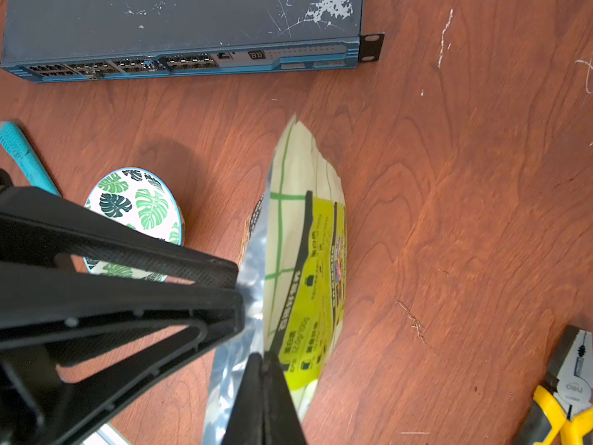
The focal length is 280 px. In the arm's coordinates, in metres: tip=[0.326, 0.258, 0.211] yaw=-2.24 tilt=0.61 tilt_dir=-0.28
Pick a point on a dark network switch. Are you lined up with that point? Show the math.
Dark network switch: at (178, 18)
Going straight down, the gripper lands at: (317, 283)
Offset right in the image: about -0.139 m
Offset up in the image: about 0.258 m
Image right, in the arm's axes = (cos(yaw), sin(yaw)) = (cos(-2.24), sin(-2.24)) = (-0.620, -0.784)
Image up, in the arm's axes = (-sin(yaw), cos(yaw)) = (0.784, -0.620)
Move = offset right * image right + offset up * image up = -0.139 * (-0.620, -0.784) + 0.258 * (0.784, -0.620) = (0.288, -0.051) m
New position = tip + move = (0.326, 0.258) + (0.288, -0.051) = (0.614, 0.207) m
Length of the move = sqrt(0.288^2 + (-0.051)^2) = 0.292 m
Lined up (within 0.02 m)? 0.292 >= 0.02, so no
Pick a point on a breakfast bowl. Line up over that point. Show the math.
Breakfast bowl: at (135, 204)
Going straight down, the gripper lands at: (317, 283)
Offset right in the image: about -0.206 m
Offset up in the image: about 0.078 m
Image right, in the arm's axes = (cos(yaw), sin(yaw)) = (cos(-2.24), sin(-2.24)) = (-0.620, -0.784)
Image up, in the arm's axes = (-sin(yaw), cos(yaw)) = (0.784, -0.620)
Move = offset right * image right + offset up * image up = -0.206 * (-0.620, -0.784) + 0.078 * (0.784, -0.620) = (0.189, 0.113) m
New position = tip + move = (0.326, 0.258) + (0.189, 0.113) = (0.515, 0.371) m
Length of the move = sqrt(0.189^2 + 0.113^2) = 0.220 m
Lined up to begin with (within 0.02 m)? 0.220 >= 0.02, so no
